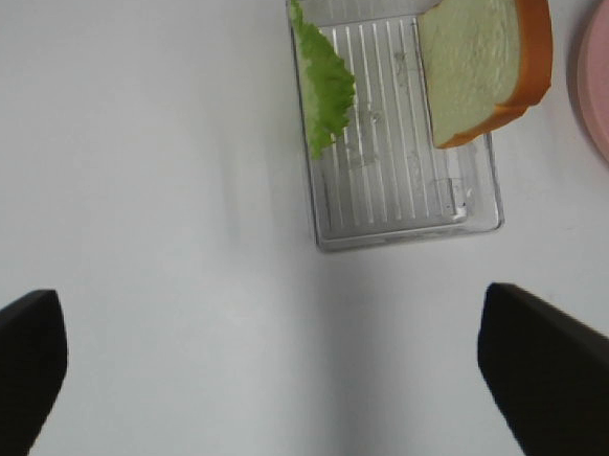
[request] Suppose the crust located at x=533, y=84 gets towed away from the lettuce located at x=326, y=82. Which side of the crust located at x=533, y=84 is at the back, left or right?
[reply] left
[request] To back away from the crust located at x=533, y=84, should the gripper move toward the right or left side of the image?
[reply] left
